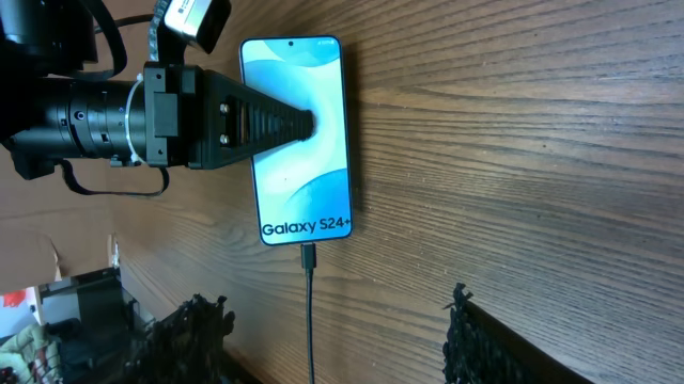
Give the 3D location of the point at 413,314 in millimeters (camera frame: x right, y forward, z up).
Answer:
(60, 281, -101)

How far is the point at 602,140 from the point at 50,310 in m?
3.757

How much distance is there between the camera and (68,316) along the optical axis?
9.312 ft

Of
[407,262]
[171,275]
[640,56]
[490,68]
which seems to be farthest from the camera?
[171,275]

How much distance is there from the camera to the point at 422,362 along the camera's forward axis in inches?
11.09

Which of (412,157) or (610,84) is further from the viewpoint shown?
(412,157)

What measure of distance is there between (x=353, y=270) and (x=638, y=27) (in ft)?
0.829

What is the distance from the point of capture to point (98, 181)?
30.23 inches

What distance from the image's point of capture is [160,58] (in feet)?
0.742

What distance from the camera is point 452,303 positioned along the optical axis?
0.842ft

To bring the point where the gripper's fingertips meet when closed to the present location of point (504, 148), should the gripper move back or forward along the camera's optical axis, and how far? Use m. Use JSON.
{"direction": "forward", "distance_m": 0.123}

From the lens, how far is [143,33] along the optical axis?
1.796ft

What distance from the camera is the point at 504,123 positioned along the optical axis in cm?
21.5

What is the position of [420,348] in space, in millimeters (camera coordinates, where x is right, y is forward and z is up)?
(66, 281, -129)

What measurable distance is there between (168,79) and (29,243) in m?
0.724

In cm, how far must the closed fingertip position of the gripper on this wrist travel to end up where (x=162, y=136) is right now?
16.8

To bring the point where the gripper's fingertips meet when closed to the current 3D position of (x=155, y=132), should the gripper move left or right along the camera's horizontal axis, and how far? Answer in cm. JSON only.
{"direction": "left", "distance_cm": 10.9}

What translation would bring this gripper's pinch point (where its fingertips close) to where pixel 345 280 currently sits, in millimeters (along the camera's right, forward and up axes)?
(7, 231, -50)

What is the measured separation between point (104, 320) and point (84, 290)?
1.253 ft

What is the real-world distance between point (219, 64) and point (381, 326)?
34.5 cm

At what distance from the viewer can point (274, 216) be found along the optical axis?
0.878 feet

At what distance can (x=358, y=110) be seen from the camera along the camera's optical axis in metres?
0.288

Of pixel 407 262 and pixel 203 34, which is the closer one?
pixel 203 34

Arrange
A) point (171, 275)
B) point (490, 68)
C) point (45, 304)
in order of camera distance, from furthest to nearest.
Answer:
point (45, 304)
point (171, 275)
point (490, 68)

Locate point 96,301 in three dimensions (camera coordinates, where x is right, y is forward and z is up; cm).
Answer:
(-213.8, 303.1, -98.2)

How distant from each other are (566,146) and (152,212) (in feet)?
2.114

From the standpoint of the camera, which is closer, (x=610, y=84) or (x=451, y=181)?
(x=610, y=84)
